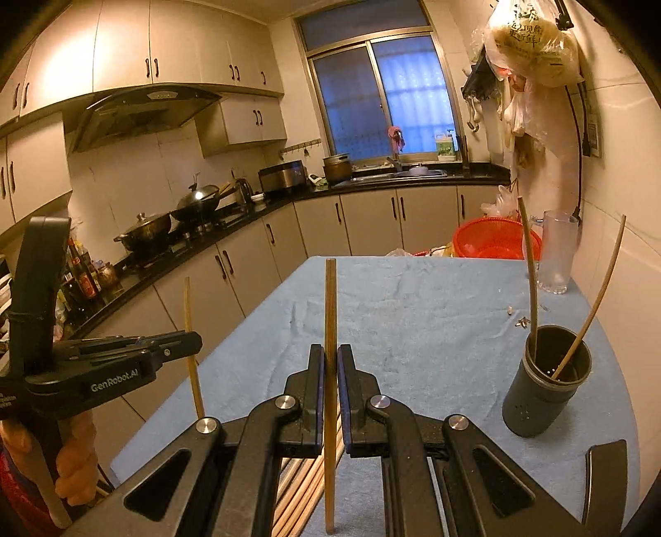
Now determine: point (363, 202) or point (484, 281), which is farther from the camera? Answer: point (363, 202)
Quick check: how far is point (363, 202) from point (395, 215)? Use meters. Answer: 0.22
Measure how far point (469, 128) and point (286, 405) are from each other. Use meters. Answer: 2.08
